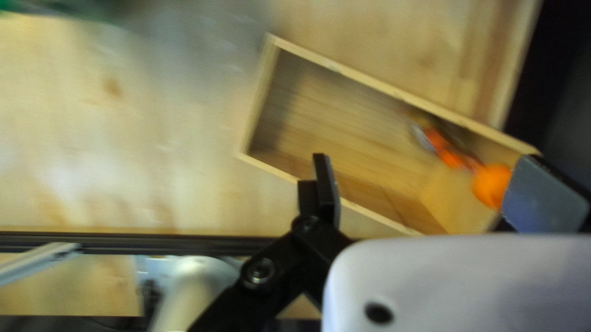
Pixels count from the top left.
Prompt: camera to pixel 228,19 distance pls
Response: Close to 33.6 centimeters.

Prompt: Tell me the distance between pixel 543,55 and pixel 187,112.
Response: Looks like 51.7 centimeters.

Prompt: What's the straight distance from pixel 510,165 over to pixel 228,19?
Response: Estimated: 31.3 centimeters.

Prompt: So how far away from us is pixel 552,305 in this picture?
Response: Somewhere near 6.6 centimeters.

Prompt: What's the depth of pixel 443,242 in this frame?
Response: Somewhere near 9.1 centimeters.

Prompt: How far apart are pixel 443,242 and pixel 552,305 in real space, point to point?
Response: My estimate is 2.7 centimeters.

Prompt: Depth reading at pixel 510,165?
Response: Somewhere near 30.4 centimeters.

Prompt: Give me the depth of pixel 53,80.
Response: Looks like 35.1 centimeters.

